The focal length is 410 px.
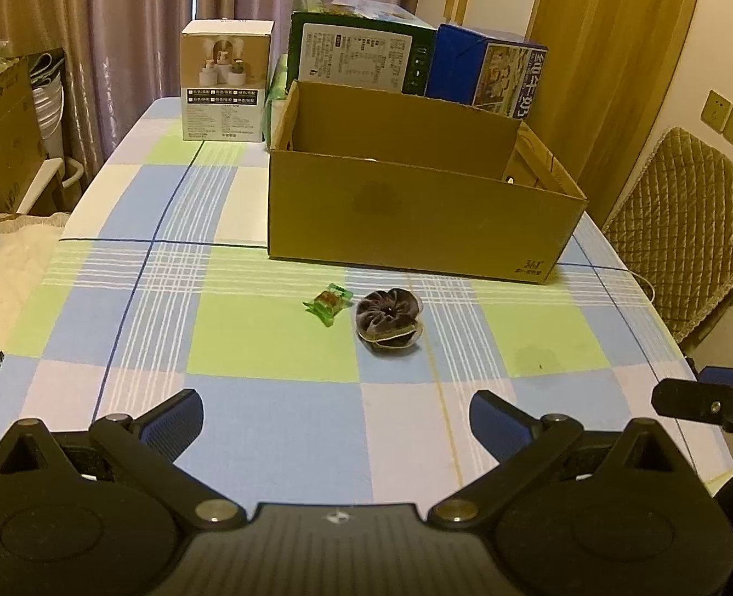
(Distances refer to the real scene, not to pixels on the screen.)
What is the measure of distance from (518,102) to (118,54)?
1460 mm

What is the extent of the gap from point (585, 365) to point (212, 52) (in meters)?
0.635

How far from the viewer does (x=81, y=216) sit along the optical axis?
16.64 inches

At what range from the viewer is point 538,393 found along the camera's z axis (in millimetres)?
369

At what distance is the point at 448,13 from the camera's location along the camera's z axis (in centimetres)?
98.0

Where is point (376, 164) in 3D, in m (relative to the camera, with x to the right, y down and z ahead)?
(0.010, -0.120, 0.355)

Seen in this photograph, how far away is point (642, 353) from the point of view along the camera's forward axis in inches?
17.14

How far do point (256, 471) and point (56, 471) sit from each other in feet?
0.773

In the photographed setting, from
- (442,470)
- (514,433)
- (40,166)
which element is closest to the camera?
(514,433)

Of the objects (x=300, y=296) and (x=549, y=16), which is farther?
(x=549, y=16)

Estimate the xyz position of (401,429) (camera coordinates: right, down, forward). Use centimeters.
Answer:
(2.9, 10.7, 32.0)

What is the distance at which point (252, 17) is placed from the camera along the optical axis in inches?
47.68

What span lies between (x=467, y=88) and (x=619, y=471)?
2.094 feet

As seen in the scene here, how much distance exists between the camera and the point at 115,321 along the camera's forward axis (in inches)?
13.21

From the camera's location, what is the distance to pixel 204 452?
27.3cm

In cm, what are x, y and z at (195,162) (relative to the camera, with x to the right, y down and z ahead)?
(-25.0, -20.2, 54.3)

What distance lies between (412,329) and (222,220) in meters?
0.269

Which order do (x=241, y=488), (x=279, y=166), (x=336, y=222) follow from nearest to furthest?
1. (x=241, y=488)
2. (x=279, y=166)
3. (x=336, y=222)

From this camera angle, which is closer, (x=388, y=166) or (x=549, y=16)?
(x=388, y=166)

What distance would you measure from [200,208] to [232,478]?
1.106 feet

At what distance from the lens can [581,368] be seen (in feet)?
1.316

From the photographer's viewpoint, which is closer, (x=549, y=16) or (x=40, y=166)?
(x=549, y=16)

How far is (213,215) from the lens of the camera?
46.8cm
